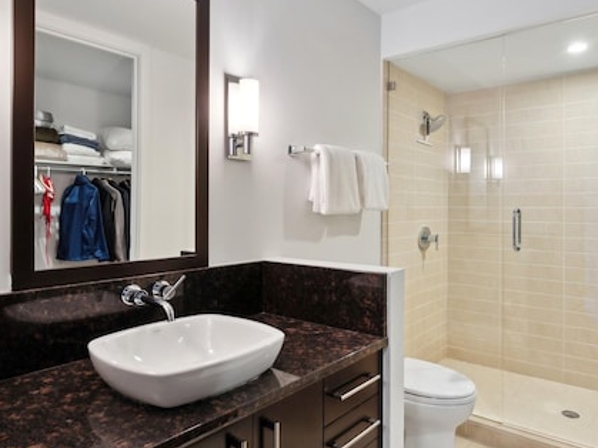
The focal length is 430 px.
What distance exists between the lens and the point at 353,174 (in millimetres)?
2229

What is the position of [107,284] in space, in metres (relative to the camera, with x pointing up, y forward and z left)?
(-0.18, 1.48, 0.59)

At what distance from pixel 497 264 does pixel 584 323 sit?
2.03 ft

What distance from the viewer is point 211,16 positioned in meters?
1.76

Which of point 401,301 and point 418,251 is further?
point 418,251

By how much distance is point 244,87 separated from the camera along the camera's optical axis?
181 centimetres

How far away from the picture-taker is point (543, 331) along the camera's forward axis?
8.76 feet

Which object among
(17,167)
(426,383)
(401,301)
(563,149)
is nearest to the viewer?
(17,167)

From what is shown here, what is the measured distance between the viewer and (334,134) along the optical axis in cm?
234

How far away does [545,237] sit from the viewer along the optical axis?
8.54 ft

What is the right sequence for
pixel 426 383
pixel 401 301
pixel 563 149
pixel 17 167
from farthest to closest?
pixel 563 149
pixel 426 383
pixel 401 301
pixel 17 167

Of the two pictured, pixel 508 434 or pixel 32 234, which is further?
pixel 508 434

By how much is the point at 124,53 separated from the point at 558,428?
2671 mm

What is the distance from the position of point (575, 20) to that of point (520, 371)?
6.98 ft

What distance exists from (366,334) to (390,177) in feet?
4.61

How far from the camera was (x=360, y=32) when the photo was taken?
8.28 ft

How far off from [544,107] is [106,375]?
272cm

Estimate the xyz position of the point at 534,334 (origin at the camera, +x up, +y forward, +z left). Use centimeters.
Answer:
(-72, 269, -153)

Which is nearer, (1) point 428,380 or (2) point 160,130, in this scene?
(2) point 160,130

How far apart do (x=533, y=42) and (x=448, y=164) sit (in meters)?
0.94

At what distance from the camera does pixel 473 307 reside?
2.90 metres

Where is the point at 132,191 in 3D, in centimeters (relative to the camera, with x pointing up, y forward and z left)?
(11, 157, 55)

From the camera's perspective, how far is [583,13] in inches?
76.1
